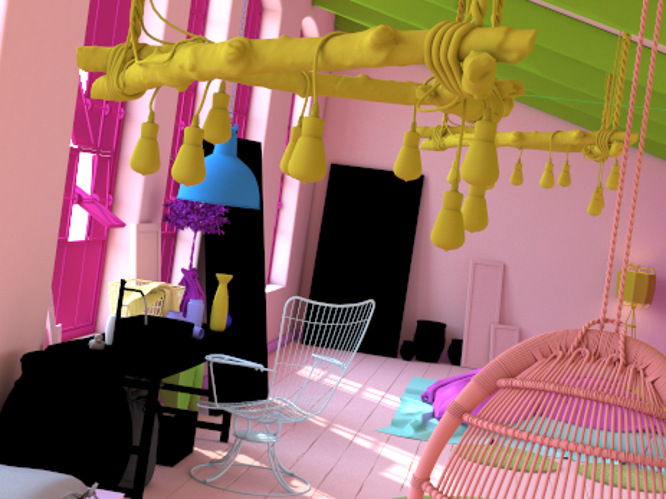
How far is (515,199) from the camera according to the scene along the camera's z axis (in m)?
15.3

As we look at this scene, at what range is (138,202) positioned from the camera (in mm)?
8552

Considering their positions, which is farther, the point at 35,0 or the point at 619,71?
the point at 619,71

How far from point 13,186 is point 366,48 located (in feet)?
11.6

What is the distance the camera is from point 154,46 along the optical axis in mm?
4341

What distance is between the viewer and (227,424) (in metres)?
9.07

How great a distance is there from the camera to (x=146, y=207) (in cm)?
866

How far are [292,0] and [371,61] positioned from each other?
9.64 metres

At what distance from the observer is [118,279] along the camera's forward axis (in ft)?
28.2

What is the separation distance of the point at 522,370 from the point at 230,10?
7.42 metres

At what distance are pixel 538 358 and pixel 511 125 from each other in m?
12.2

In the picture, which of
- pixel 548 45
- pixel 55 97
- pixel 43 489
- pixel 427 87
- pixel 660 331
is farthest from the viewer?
pixel 660 331

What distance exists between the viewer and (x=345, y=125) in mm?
15573

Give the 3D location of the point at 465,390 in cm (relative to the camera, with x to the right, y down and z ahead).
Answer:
(34, 36, 328)

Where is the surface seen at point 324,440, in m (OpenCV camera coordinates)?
(-0.06, 1.43, 9.64)

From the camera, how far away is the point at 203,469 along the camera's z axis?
8177 mm

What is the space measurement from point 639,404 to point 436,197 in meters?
12.4

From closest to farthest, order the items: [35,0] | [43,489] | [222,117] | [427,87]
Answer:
[427,87] → [222,117] → [43,489] → [35,0]

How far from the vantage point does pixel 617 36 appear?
9537 mm

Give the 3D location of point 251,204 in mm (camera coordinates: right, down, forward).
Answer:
(-506, -277, 7866)

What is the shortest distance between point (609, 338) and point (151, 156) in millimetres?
1682

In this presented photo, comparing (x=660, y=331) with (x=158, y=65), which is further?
(x=660, y=331)

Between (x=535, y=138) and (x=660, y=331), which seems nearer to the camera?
(x=535, y=138)
